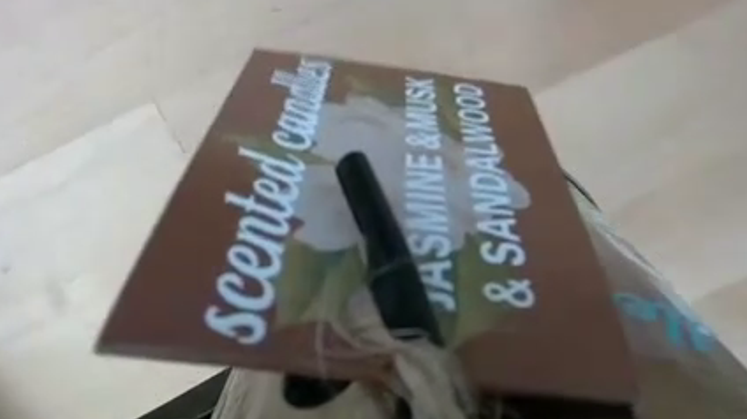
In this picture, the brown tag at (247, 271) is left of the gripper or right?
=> Left!
